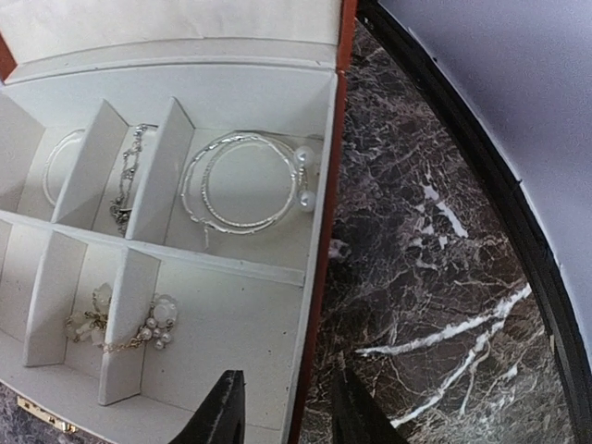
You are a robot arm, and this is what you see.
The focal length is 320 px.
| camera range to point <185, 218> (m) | 0.175 |
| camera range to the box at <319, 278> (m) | 0.107 |
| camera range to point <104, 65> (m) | 0.138 |
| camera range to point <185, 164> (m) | 0.180 |
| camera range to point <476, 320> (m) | 0.153 |
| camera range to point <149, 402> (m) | 0.140 |
